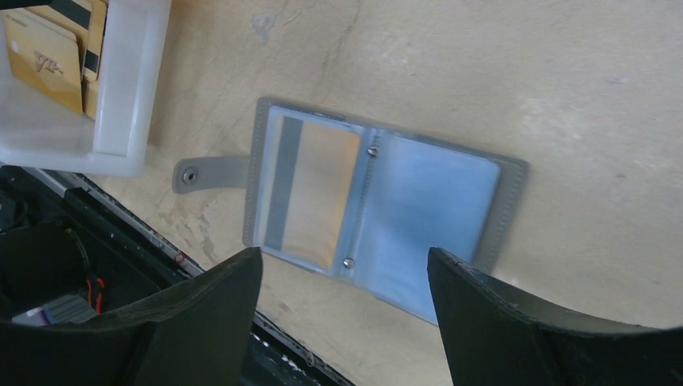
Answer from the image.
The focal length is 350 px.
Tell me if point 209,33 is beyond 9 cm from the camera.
Yes.

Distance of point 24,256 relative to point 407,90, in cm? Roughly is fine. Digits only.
30

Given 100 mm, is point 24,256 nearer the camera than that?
No.

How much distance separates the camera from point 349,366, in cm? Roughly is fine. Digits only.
25

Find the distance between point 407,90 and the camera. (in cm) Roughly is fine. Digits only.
19

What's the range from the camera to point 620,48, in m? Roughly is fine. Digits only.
0.15

